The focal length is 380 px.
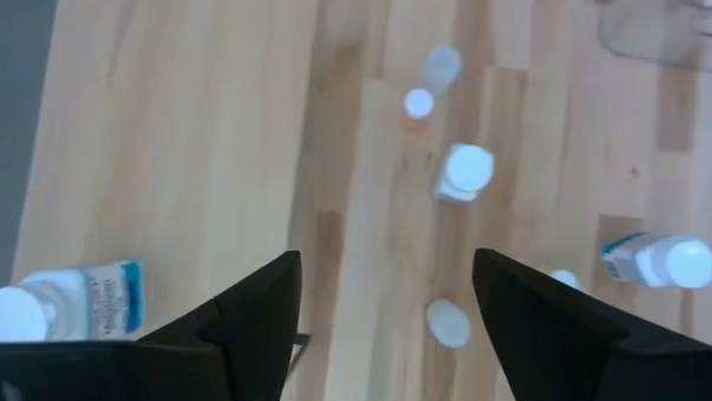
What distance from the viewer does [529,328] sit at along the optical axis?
3.07 inches

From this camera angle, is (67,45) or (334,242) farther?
(334,242)

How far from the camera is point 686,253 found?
0.312m

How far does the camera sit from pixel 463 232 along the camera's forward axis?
0.403 meters

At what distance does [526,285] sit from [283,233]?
20.2 cm

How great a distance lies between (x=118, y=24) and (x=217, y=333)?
0.998 feet

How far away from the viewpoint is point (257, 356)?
7.1 cm

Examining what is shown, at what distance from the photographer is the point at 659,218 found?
15.57 inches

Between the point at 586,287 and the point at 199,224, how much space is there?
0.380m

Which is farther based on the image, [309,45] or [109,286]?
[309,45]

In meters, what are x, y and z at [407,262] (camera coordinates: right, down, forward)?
(0.054, 0.066, 0.403)

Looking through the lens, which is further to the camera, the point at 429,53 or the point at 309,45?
the point at 429,53

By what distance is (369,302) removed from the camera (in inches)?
15.84

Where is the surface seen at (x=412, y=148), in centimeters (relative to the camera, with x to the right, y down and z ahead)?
(6.1, -5.6, 41.1)

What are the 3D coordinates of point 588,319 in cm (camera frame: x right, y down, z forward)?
(4.0, 2.0, 6.5)

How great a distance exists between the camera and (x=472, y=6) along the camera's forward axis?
419 mm

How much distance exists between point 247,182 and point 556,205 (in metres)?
0.318

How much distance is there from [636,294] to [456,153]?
0.255 m

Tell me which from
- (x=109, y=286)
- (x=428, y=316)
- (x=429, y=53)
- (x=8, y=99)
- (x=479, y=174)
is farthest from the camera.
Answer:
(x=8, y=99)

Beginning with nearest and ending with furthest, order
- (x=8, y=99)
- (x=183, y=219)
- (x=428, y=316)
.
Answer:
1. (x=183, y=219)
2. (x=428, y=316)
3. (x=8, y=99)

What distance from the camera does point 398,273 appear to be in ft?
1.323

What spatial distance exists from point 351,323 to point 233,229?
0.194 meters

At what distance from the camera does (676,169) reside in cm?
39.8
